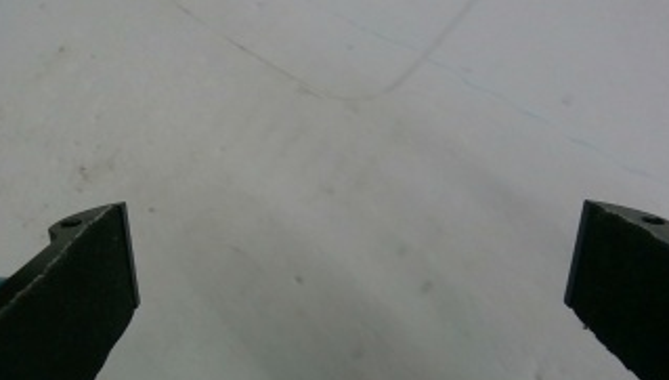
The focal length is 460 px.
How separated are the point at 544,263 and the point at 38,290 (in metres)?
0.15

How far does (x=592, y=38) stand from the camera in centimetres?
18.6

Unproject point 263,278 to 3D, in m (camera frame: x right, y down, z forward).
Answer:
(-0.026, 0.032, 0.163)

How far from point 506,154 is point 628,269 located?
0.09 meters

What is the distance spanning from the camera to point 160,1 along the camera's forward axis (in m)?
0.22

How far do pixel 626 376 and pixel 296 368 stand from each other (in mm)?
100

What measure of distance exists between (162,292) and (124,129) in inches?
3.05

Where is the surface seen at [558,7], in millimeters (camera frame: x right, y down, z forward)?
(91, -74, 193)

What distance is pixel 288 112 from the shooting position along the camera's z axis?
0.617ft

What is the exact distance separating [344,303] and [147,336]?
0.240 ft

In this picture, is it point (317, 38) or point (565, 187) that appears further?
point (317, 38)

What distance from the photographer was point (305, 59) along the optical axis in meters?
0.20

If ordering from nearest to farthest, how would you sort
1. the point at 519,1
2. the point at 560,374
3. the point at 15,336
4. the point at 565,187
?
the point at 15,336
the point at 560,374
the point at 565,187
the point at 519,1

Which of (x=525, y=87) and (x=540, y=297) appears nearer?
(x=540, y=297)

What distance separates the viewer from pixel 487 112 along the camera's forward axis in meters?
0.18

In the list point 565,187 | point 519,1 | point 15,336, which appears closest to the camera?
point 15,336

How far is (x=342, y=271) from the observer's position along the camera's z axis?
161 millimetres

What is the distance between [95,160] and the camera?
0.19 m

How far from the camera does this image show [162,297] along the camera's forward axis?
165 mm

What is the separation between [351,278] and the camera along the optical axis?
0.16m

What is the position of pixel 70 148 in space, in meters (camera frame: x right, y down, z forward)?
(-0.119, -0.019, 0.196)

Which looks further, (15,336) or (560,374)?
(560,374)

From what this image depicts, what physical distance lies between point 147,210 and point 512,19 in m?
0.17
